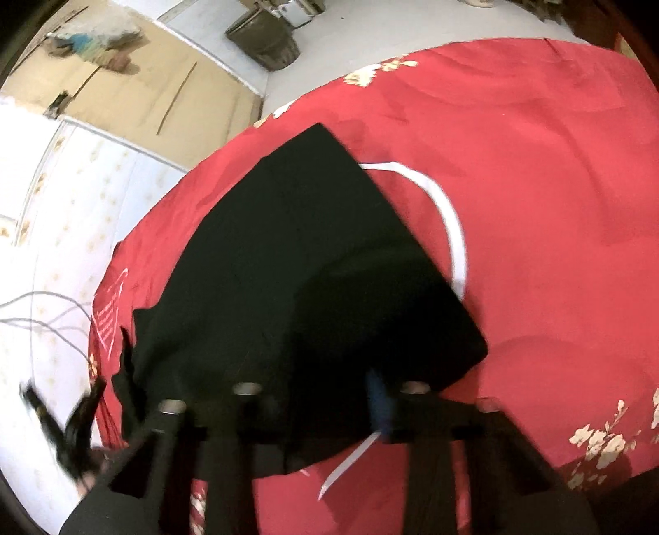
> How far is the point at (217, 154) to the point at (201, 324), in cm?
22.9
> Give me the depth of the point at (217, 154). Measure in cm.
28.6
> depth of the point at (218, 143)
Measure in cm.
99.6
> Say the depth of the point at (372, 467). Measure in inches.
4.6
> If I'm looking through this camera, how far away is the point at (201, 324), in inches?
7.2
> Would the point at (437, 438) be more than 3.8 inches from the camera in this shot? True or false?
false
